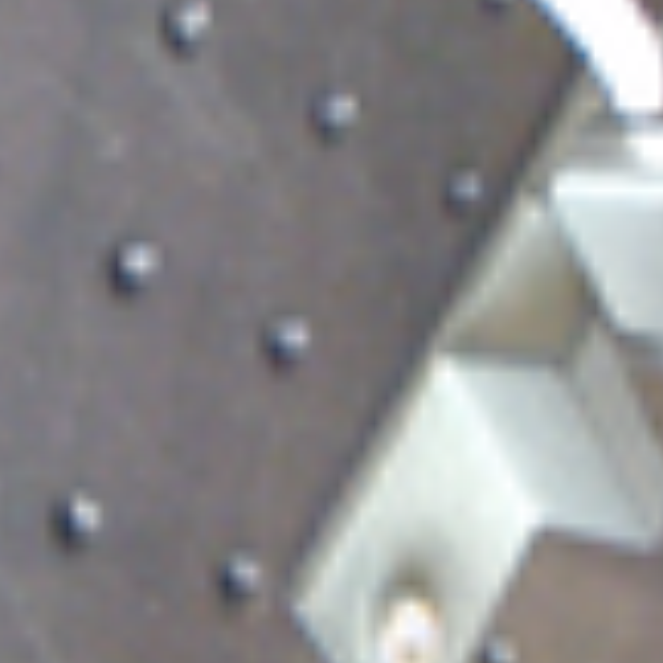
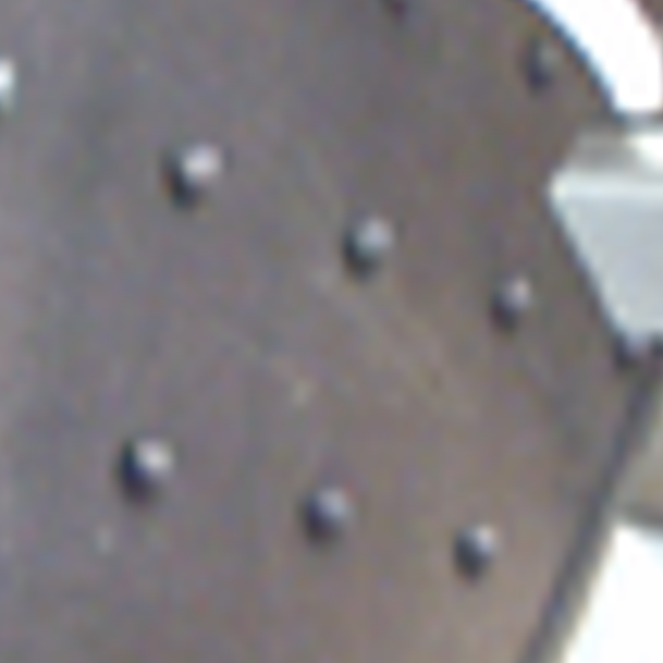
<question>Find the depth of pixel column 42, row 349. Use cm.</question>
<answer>13.3 centimeters</answer>
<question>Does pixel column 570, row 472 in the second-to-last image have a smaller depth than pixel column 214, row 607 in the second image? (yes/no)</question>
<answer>no</answer>
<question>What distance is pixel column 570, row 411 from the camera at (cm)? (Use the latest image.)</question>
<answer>18.0 centimeters</answer>
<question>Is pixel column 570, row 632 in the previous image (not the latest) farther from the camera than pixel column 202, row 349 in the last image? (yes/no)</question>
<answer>yes</answer>
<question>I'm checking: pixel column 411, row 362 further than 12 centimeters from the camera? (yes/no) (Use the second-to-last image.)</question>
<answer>yes</answer>
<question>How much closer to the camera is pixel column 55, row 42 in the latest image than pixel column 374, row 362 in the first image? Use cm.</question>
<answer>5.4 centimeters</answer>
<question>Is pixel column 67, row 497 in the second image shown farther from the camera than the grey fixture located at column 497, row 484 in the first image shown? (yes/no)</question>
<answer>no</answer>
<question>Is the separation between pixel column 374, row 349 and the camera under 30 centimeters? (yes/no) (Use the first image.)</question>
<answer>yes</answer>
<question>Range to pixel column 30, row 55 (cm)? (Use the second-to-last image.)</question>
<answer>15.3 centimeters</answer>
